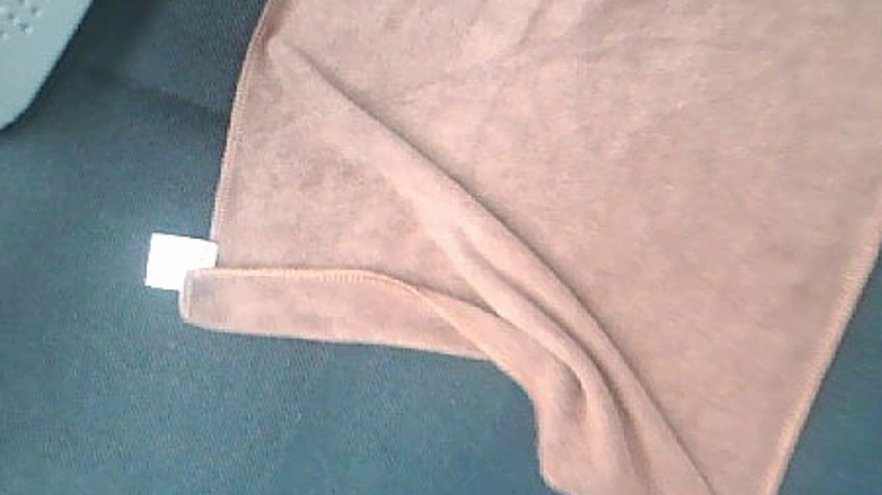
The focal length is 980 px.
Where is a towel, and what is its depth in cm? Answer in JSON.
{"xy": [622, 159], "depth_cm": 46.8}
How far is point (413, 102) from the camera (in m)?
0.499
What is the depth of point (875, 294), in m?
0.432
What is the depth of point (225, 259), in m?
0.511
